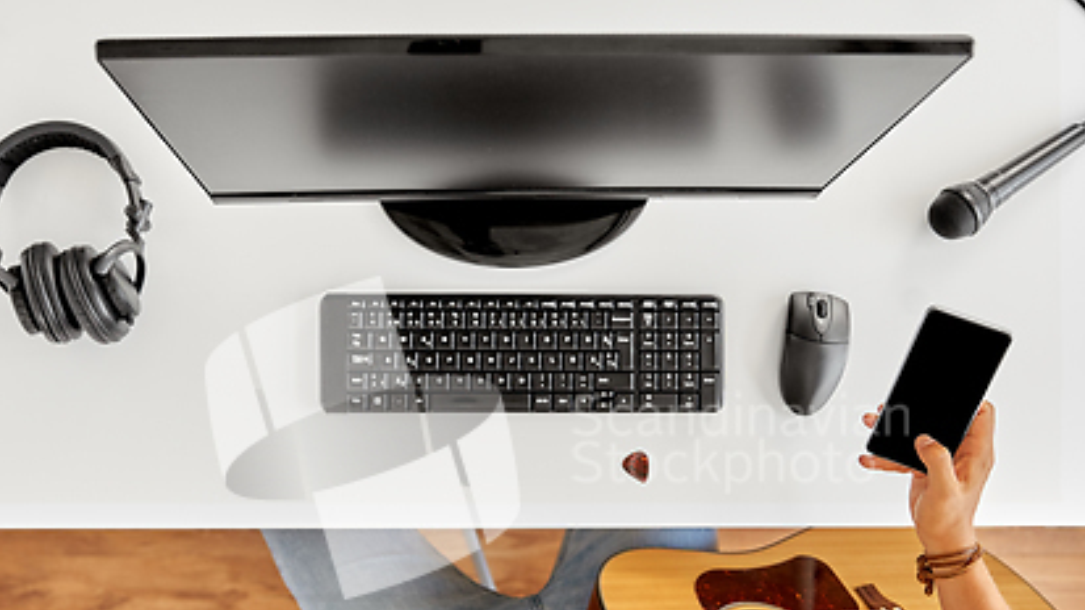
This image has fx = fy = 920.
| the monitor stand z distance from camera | 0.859 meters |
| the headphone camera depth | 0.797 meters |
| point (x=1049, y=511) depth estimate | 0.891 meters |
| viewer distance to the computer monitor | 0.643 meters |
